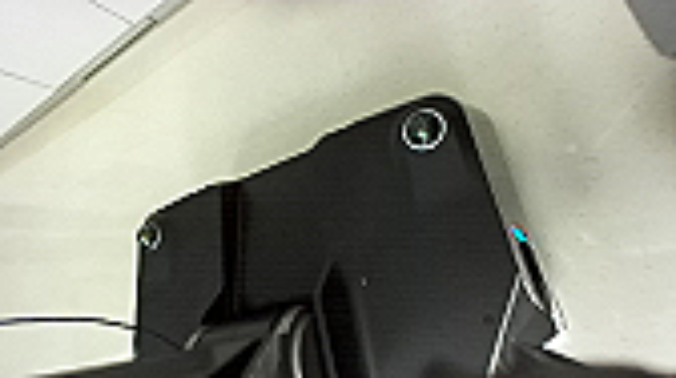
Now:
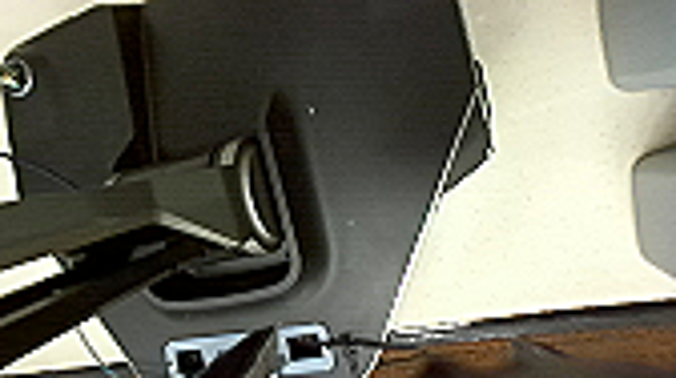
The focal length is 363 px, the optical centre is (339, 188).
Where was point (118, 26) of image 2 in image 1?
[223, 200]
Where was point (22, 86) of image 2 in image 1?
[152, 243]
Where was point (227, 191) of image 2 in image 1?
[279, 362]
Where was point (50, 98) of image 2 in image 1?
[170, 254]
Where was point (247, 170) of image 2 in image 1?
[299, 341]
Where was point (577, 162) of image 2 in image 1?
out of view
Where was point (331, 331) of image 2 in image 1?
out of view
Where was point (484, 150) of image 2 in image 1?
[553, 325]
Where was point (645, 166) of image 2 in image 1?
out of view
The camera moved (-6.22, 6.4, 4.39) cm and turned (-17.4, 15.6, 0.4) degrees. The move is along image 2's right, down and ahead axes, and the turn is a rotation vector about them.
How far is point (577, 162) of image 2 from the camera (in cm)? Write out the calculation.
In image 1: out of view, so can't triangulate
Estimated depth ≈ 62.8 cm
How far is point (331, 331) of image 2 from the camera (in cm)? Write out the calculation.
In image 1: out of view, so can't triangulate
Estimated depth ≈ 40.8 cm
